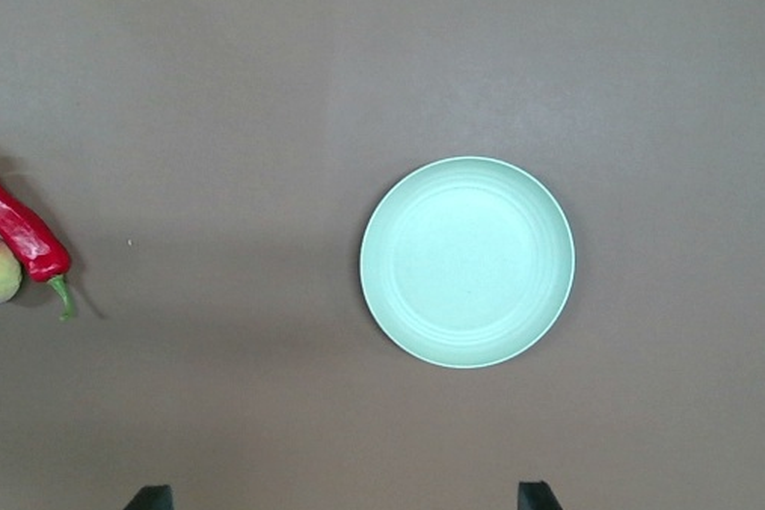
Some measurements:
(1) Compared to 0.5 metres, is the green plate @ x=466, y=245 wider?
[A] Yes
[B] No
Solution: [B]
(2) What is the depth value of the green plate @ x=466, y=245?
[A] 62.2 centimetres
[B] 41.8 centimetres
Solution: [A]
